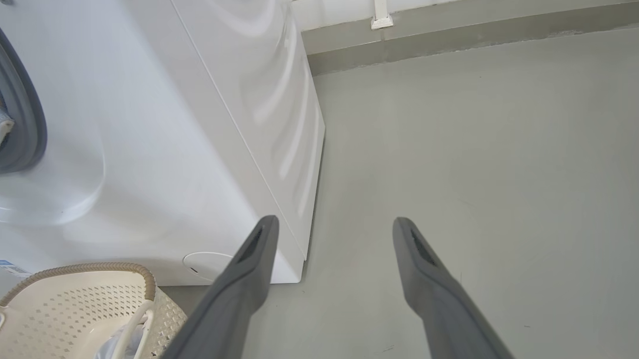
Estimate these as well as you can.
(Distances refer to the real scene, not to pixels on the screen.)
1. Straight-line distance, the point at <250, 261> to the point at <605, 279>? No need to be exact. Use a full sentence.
The point at <605, 279> lies at a distance from the point at <250, 261> of about 49 centimetres.
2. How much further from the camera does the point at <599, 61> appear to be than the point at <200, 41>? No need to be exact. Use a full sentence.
Along the optical axis, the point at <599, 61> is offset behind the point at <200, 41> by 42 centimetres.
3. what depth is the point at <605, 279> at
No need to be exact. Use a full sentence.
The distance between the camera and the point at <605, 279> comes out to 35 centimetres.
